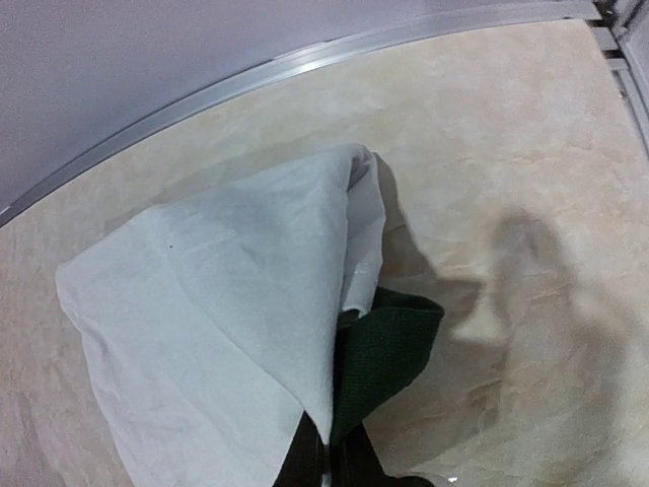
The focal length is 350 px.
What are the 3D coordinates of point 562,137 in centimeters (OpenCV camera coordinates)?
(14.1, -6.3, 16.7)

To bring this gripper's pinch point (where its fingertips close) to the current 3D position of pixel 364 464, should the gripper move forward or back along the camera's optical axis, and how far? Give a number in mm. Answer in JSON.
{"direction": "back", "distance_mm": 29}

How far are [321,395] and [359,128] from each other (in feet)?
0.550

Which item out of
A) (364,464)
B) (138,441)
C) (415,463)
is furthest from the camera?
(138,441)

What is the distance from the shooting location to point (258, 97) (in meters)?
0.228

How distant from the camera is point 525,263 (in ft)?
0.563

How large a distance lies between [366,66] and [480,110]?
0.257 feet

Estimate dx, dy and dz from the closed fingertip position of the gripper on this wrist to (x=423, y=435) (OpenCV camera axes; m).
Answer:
(0.057, 0.064, 0.088)

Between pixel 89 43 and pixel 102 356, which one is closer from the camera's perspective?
pixel 89 43

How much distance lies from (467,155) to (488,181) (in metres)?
0.019

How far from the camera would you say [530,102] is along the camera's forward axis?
0.571 ft

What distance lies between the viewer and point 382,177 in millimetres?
199

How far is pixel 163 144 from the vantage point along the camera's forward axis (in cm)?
25.3

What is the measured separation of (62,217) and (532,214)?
16.50 inches

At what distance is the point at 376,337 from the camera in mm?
83

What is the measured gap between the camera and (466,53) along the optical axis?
0.614ft

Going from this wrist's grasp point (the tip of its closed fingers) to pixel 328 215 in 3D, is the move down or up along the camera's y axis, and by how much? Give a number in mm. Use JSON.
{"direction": "up", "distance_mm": 65}

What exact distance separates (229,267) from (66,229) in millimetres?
259

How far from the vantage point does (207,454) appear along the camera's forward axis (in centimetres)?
19.3

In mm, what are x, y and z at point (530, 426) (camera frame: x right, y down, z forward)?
(122, 110, 162)

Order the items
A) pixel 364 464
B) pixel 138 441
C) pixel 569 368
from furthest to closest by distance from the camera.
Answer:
pixel 138 441
pixel 569 368
pixel 364 464

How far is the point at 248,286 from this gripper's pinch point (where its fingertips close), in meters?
0.082

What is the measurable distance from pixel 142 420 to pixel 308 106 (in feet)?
0.821

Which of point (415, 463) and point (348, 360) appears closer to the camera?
point (348, 360)

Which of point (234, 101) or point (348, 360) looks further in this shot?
point (234, 101)

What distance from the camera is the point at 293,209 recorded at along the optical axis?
16.1 centimetres

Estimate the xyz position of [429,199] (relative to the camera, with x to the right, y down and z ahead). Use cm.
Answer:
(5.9, -2.4, 19.0)
